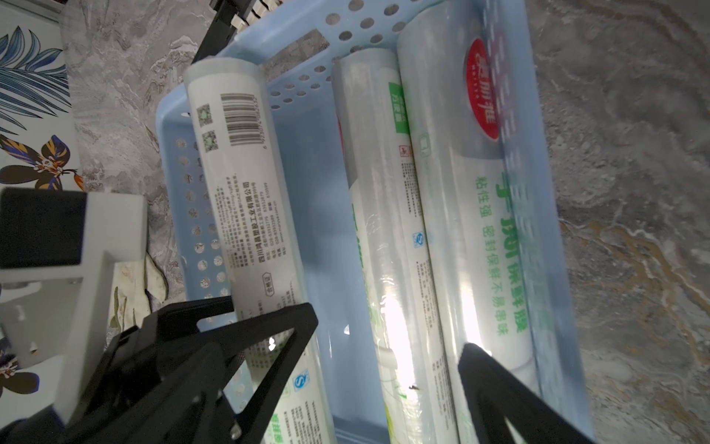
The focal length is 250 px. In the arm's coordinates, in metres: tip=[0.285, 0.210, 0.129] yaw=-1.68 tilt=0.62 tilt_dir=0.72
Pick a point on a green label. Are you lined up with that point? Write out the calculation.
Green label: at (395, 88)
Where the gripper would land if lowered straight down: (402, 295)
Gap right in the picture ≈ -0.007 m
Gap up in the picture ≈ 0.125 m
Picture right, in the arm's axes = (cos(yaw), sin(yaw)) = (cos(-1.68), sin(-1.68)) = (-0.109, -0.994)
Picture up, in the arm's axes = (-sin(yaw), cos(yaw)) = (0.994, -0.109)
Move = gap right · picture right + gap up · picture up = -0.007 · (-0.109, -0.994) + 0.125 · (0.994, -0.109) = (0.125, -0.007) m
New position = tip + move = (0.285, 0.210) + (0.125, -0.007) = (0.410, 0.203) m
Distance to move = √(0.125² + (-0.007)²) = 0.125 m
Lined up (within 0.02 m)? 0.125 ≥ 0.02, so no
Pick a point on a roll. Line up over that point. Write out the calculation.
Roll: at (371, 110)
Where the gripper would land if lowered straight down: (402, 295)
Gap right in the picture ≈ -0.021 m
Gap up in the picture ≈ 0.112 m
Picture right, in the arm's axes = (cos(yaw), sin(yaw)) = (cos(-1.68), sin(-1.68)) = (-0.109, -0.994)
Picture up, in the arm's axes = (-sin(yaw), cos(yaw)) = (0.994, -0.109)
Move = gap right · picture right + gap up · picture up = -0.021 · (-0.109, -0.994) + 0.112 · (0.994, -0.109) = (0.114, 0.009) m
New position = tip + move = (0.285, 0.210) + (0.114, 0.009) = (0.399, 0.219) m
Distance to move = √(0.114² + 0.009²) = 0.114 m
Lined up before the move (within 0.02 m)? 0.114 ≥ 0.02, so no
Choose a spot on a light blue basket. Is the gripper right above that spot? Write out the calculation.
Light blue basket: at (304, 111)
Where the gripper would land if lowered straight down: (402, 295)
Gap right in the picture ≈ -0.104 m
Gap up in the picture ≈ 0.135 m
Picture right, in the arm's axes = (cos(yaw), sin(yaw)) = (cos(-1.68), sin(-1.68)) = (-0.109, -0.994)
Picture up, in the arm's axes = (-sin(yaw), cos(yaw)) = (0.994, -0.109)
Move = gap right · picture right + gap up · picture up = -0.104 · (-0.109, -0.994) + 0.135 · (0.994, -0.109) = (0.146, 0.089) m
New position = tip + move = (0.285, 0.210) + (0.146, 0.089) = (0.431, 0.299) m
Distance to move = √(0.146² + 0.089²) = 0.171 m
Lined up (within 0.02 m)? 0.171 ≥ 0.02, so no
